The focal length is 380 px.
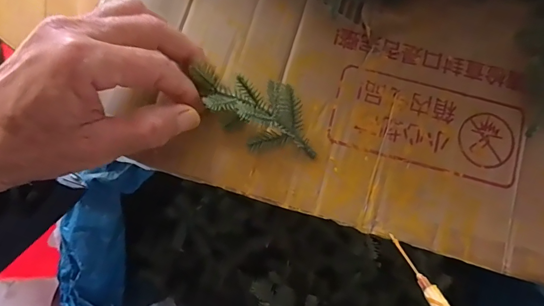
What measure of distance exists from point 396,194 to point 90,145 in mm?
179

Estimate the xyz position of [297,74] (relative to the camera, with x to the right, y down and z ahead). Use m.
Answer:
(0.018, -0.054, 0.255)

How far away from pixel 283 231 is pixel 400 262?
118mm

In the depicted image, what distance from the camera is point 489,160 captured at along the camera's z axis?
243 millimetres

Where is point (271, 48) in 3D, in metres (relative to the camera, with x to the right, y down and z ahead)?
(0.000, -0.072, 0.257)

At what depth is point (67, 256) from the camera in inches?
13.16

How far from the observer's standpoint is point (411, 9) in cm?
25.7

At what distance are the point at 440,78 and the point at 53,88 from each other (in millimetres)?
227

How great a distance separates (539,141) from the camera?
242mm

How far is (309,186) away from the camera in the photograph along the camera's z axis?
0.24 m

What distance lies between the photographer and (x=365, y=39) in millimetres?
255

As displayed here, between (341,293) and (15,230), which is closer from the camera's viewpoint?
(15,230)

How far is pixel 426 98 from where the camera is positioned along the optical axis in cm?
25.0

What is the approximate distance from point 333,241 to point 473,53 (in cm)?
21.7

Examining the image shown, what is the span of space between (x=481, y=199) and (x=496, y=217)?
1.4 centimetres

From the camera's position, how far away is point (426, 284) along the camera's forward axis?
19.6 cm

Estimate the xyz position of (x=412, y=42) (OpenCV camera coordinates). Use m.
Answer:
(0.096, -0.075, 0.255)

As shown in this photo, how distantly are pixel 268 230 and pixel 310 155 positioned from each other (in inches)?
7.09

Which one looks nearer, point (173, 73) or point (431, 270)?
point (173, 73)

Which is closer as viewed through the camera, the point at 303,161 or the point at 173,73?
the point at 173,73

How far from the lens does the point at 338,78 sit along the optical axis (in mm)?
254

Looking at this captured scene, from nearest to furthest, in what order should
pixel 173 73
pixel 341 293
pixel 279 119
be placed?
pixel 173 73, pixel 279 119, pixel 341 293

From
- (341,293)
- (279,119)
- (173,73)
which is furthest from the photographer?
(341,293)
